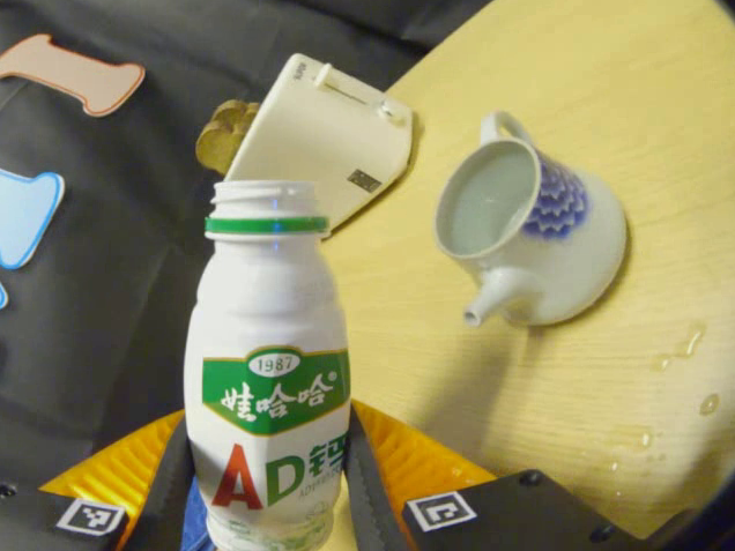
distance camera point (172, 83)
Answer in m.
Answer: 0.55 m
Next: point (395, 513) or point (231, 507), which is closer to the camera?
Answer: point (395, 513)
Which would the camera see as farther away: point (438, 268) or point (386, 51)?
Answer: point (386, 51)
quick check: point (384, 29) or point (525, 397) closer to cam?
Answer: point (525, 397)
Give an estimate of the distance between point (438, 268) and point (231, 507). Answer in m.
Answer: 0.25 m
